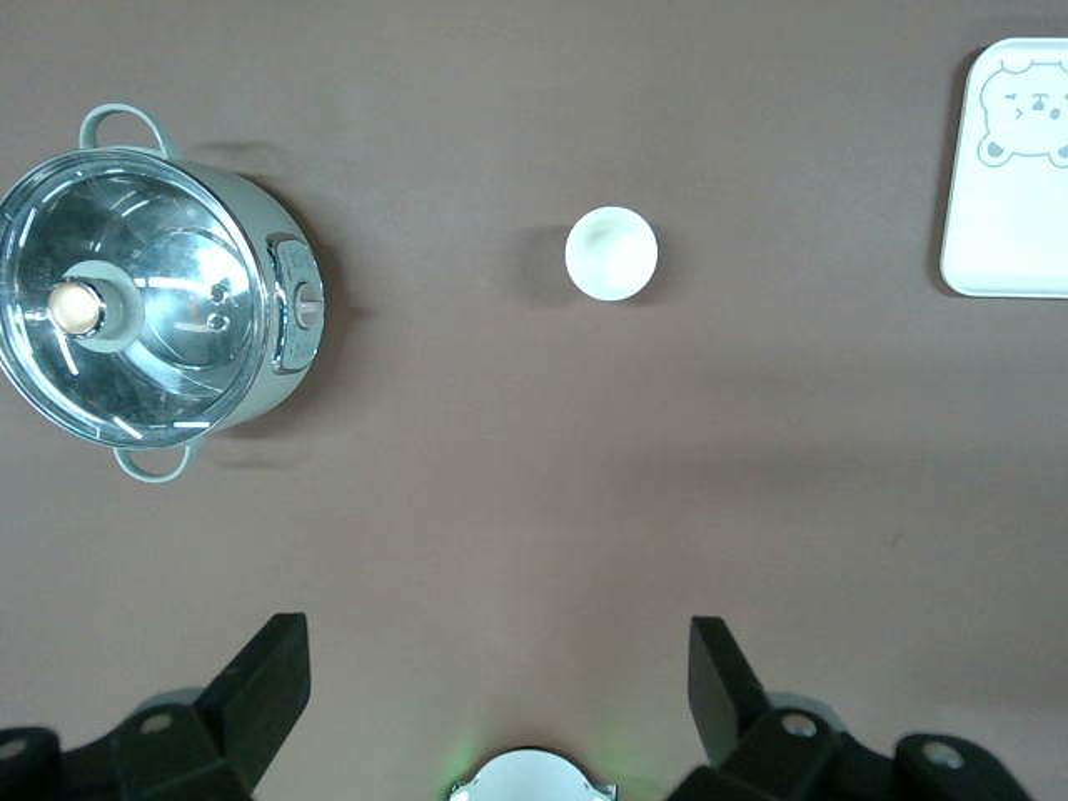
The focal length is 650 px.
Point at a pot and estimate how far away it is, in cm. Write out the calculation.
Location: (161, 287)
Opposite edges: (34, 406), (255, 186)
Size in pixels = √((255 − 34)² + (406 − 186)²) = 312 px
True size ≈ 26.5 cm
Depth = focal length × true size / size in pixels = 650 × 26.5 / 312 = 55.2 cm
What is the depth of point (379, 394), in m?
0.66
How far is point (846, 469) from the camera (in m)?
0.65
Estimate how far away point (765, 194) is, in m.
0.60
